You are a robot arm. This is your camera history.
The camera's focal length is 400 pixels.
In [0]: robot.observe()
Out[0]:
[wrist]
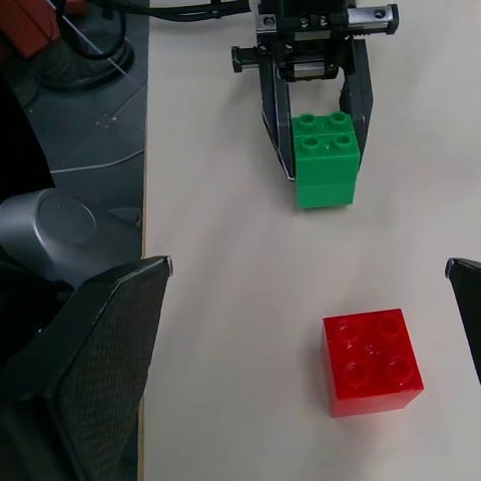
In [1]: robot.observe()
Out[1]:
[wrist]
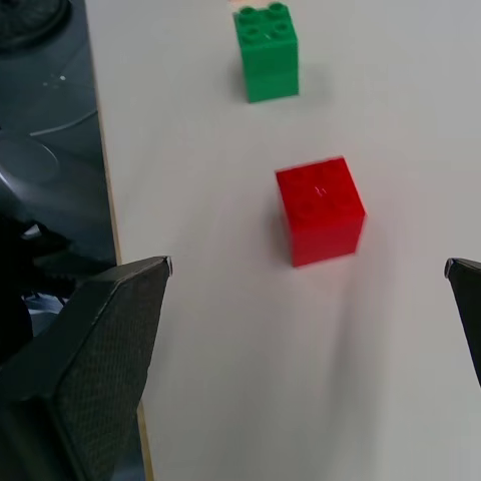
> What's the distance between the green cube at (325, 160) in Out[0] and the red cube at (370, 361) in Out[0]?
0.093m
